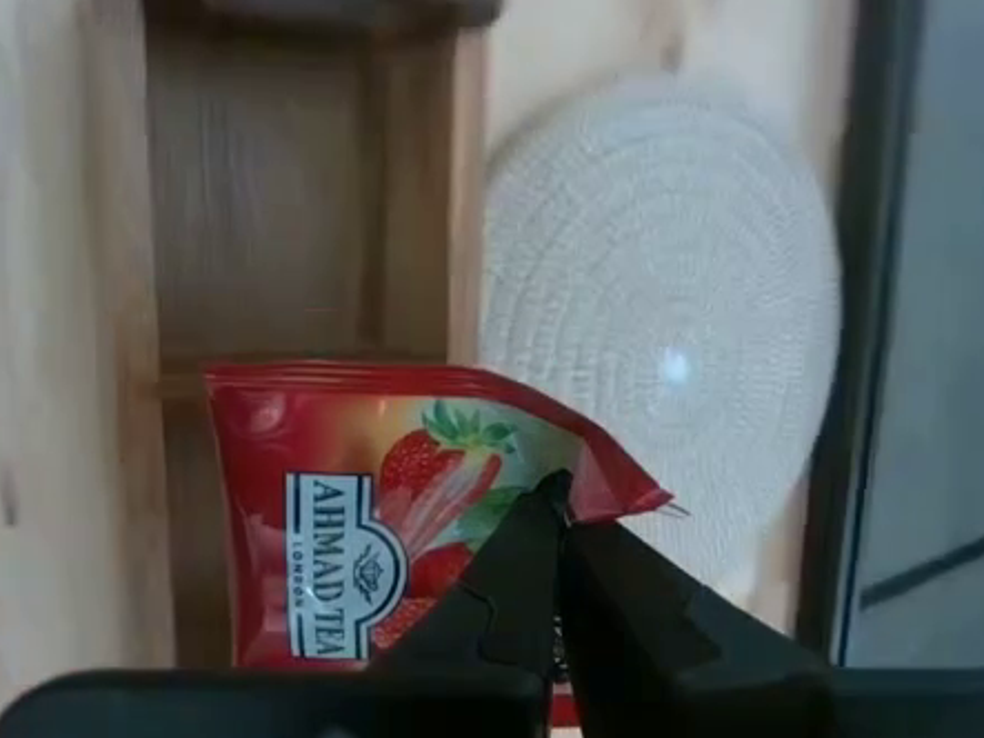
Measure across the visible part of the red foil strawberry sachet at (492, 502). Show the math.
Physical span ≈ 6.2 cm
Endpoints: (232, 521), (662, 490)
Apparent span = √((662 - 232)² + (521 - 490)²) = 431 px
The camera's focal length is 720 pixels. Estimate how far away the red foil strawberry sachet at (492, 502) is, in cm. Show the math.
Depth = focal length · physical span / apparent span = 720 · 6.2 / 431 = 10.4 cm
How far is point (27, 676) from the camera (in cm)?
17.9
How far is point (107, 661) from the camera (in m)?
0.188
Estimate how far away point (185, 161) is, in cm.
17.0
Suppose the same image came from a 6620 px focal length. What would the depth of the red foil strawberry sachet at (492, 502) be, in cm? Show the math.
Depth = focal length · physical span / apparent span = 6620 · 6.2 / 431 = 95.2 cm
